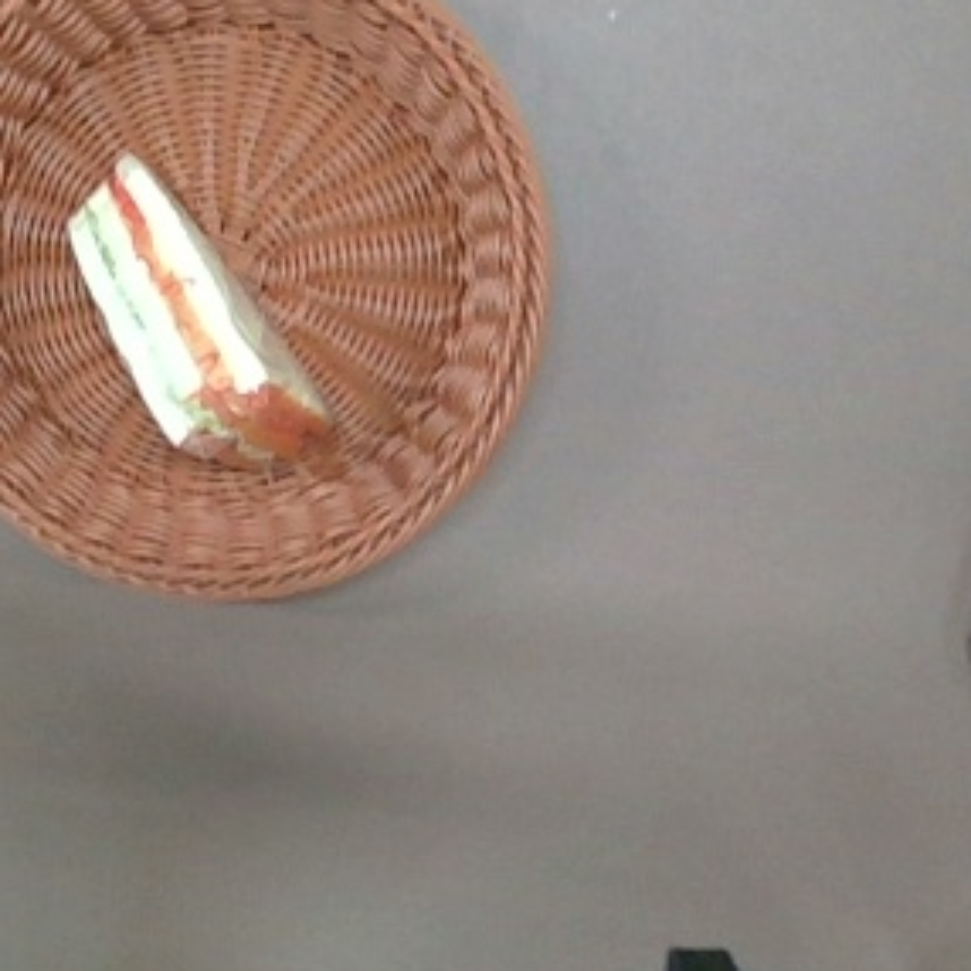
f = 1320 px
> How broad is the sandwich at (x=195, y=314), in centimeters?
roughly 5.6 centimeters
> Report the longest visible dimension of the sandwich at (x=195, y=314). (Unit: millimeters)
Estimated 144 millimeters.
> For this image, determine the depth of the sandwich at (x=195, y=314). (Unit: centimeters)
Close to 53.0 centimeters.
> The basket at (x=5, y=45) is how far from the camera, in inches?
Estimated at 22.2 inches.
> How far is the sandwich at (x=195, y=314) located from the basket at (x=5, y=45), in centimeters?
My estimate is 15.4 centimeters.
